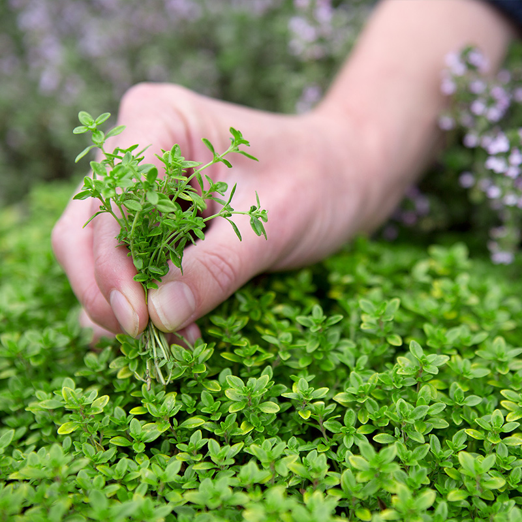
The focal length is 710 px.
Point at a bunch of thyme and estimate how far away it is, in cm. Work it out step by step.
Pixel: (157, 214)
Edge pixels: (108, 113), (169, 381)
Size in pixels = sqrt((169 - 108)^2 + (381 - 113)^2) = 275 px
Actual size: about 9.2 cm
Depth = focal length * actual size / size in pixels = 710 * 9.2 / 275 = 23.8 cm
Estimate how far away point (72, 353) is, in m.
0.293
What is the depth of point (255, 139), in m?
0.322
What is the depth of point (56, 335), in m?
0.287
